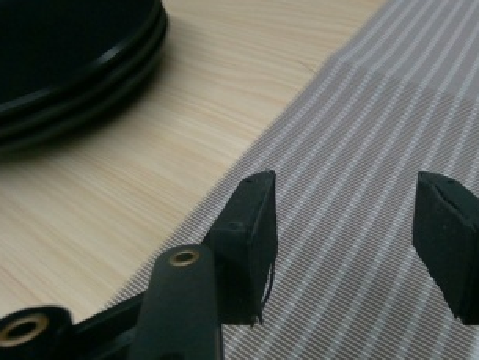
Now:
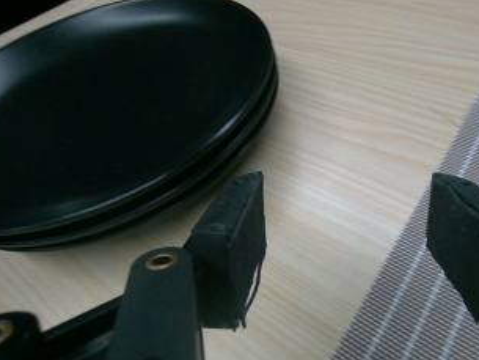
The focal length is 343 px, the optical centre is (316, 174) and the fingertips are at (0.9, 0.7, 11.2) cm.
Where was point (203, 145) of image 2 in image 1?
[84, 66]
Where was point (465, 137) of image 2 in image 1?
[317, 81]
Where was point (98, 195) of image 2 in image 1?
out of view
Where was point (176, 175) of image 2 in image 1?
[58, 94]
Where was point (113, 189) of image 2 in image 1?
out of view
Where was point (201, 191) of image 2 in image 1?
[87, 113]
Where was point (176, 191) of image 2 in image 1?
[59, 110]
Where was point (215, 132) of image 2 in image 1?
[96, 57]
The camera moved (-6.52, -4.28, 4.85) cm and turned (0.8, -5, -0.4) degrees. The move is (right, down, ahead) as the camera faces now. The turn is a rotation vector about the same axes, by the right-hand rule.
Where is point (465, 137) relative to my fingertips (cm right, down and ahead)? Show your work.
Match in image 1: (317, 81)
Lens distortion: small
With the camera's turn undone = (317, 81) rotated by (-0.8, 5, 0.4) degrees = (348, 86)
Parallax in x = 348 - 465 = -117 px
Pixels from centre = 348 - 316 = 32 px
Depth = (focal length * move right - pixels from centre * move ahead) / parallax = (343 * (-6.52) - 32 * 4.85) / (-117) = (-2236.36 - 155.2) / (-117) = -2391.56 / (-117) = 20.4 cm
Right of the camera = (x - centre x) * depth / focal length = (465 - 316) * 20.4 / 343 = 8.9 cm
Down from the camera = (y - centre y) * depth / focal length = (137 - 174) * 20.4 / 343 = -2.2 cm
From the fingertips = (right, down, depth) - fingertips = (8.9, -2.2, 20.4) - (0.9, 0.7, 11.2) = (8.0, -2.9, 9.2) cm
Would closing now pinch that exact spot? no
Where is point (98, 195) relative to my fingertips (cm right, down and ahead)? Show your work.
Match in image 1: out of view, so can't triangulate
Depth by eye ≈ 14.5 cm
Right of the camera = (x - centre x) * depth / focal length = (98 - 316) * 14.5 / 343 = -9.2 cm
Down from the camera = (y - centre y) * depth / focal length = (195 - 174) * 14.5 / 343 = 0.9 cm
From the fingertips = (right, down, depth) - fingertips = (-9.2, 0.9, 14.5) - (0.9, 0.7, 11.2) = (-10.1, 0.2, 3.3) cm
Would closing now pinch that exact spot? no
